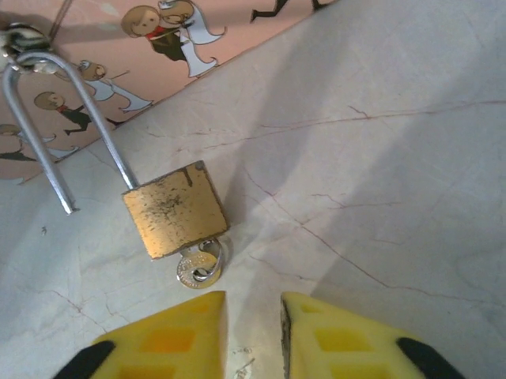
- If the pink box located at [118, 71] were pushed sideways toward the image's nearest edge, would it go left or right?
= left
- Viewing this photo on a small screen that starts at the top and scrolls down, which of the silvery key located at [198, 269] or the small brass padlock located at [173, 208] comes into view last?
= the silvery key
